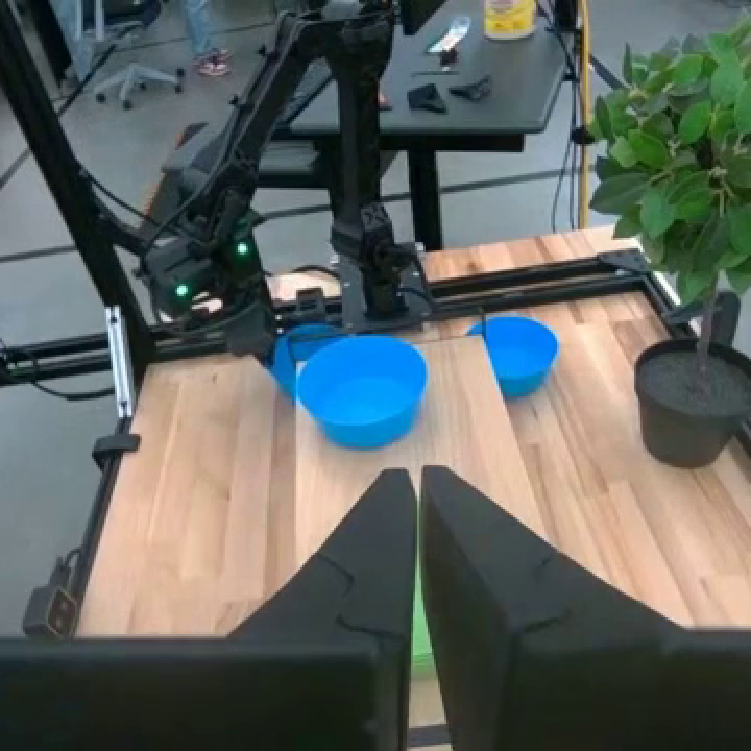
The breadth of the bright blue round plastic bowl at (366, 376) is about 4.4 inches.
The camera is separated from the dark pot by 26.3 inches.
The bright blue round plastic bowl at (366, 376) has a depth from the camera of 25.4 inches.
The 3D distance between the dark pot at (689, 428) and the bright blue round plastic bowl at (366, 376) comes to 12.8 inches.
